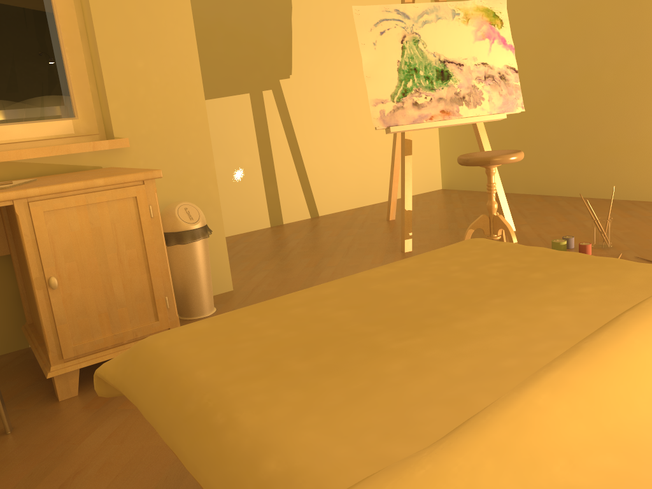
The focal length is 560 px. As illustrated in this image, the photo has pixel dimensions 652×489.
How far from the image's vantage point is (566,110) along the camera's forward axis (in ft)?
14.6

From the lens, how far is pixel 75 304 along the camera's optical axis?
6.22 ft

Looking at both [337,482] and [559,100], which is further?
[559,100]

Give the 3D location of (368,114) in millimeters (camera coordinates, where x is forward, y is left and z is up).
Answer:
(5087, -387, 1167)

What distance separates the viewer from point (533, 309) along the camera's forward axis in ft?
3.69

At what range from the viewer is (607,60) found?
13.4 feet

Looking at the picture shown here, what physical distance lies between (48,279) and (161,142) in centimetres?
104

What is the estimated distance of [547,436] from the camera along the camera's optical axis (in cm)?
64

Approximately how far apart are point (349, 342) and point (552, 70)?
414cm

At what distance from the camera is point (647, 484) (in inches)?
23.8

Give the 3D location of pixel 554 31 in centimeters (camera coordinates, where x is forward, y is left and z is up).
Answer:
(439, -177, 165)

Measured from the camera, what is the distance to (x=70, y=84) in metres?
2.54

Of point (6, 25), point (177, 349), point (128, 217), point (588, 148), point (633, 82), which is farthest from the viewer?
point (588, 148)

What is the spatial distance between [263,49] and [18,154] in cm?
254

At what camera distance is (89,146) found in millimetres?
2449

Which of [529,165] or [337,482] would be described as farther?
[529,165]

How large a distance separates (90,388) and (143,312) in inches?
12.4

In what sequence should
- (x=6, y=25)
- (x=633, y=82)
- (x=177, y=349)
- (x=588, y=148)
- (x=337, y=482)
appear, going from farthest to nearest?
1. (x=588, y=148)
2. (x=633, y=82)
3. (x=6, y=25)
4. (x=177, y=349)
5. (x=337, y=482)

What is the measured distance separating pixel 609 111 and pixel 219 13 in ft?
9.75

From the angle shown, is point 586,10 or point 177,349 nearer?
point 177,349

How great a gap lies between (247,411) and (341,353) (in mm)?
233

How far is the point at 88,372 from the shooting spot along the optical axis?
6.97ft

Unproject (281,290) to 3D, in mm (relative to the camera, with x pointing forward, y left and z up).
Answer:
(2894, 230, -233)
